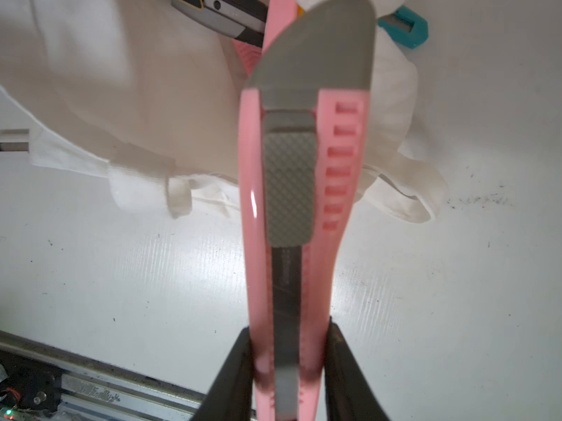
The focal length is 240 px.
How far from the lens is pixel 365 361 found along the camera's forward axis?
27.7 cm

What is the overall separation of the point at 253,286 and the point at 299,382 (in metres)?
0.04

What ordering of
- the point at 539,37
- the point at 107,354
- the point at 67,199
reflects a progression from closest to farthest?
the point at 539,37 → the point at 67,199 → the point at 107,354

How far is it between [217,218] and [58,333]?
272mm

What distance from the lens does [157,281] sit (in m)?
0.29

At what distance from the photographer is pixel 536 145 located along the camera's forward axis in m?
0.22

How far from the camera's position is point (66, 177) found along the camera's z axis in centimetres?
28.1

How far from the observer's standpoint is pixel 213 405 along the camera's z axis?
6.1 cm

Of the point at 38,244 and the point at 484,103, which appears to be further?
the point at 38,244

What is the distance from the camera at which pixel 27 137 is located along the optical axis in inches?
10.92

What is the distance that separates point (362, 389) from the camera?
0.07m

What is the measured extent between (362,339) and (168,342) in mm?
239

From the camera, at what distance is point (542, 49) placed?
0.21m

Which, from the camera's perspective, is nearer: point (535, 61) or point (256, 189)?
point (256, 189)

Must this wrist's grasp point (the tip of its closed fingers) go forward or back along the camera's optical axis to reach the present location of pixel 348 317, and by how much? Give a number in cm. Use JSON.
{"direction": "forward", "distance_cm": 17.4}

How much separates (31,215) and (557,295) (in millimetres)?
601

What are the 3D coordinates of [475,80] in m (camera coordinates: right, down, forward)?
(0.184, -0.116, 0.220)

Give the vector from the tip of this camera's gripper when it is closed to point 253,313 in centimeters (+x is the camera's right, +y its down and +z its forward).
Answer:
(-1.1, -1.8, -1.8)

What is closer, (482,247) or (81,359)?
(482,247)

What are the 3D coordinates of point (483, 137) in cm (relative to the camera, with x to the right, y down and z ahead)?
(19.7, -6.7, 22.7)

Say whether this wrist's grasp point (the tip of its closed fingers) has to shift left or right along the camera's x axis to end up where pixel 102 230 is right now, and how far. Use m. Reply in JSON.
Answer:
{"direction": "left", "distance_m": 0.216}

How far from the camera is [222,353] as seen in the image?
29.6cm

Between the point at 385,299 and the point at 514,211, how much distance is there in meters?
0.15

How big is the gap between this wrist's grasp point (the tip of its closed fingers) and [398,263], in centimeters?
20.1

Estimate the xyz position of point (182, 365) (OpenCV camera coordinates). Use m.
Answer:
(-0.125, 0.184, 0.305)

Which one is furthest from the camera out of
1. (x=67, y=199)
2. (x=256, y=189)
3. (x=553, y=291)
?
(x=67, y=199)

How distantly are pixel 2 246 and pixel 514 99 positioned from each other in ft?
1.96
